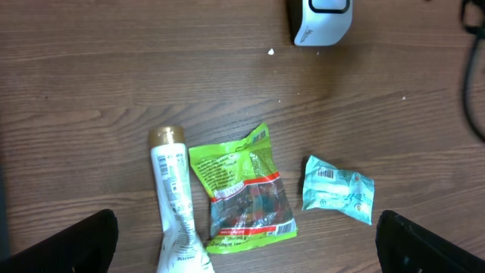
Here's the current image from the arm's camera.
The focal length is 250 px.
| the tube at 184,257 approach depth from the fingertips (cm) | 13 |
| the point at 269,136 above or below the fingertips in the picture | above |
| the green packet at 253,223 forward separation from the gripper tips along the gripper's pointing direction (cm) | 19 |
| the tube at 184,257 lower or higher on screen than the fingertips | lower |
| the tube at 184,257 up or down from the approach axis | down |
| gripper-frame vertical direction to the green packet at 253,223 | down |
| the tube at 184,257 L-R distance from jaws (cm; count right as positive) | -7 |
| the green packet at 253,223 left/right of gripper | right |
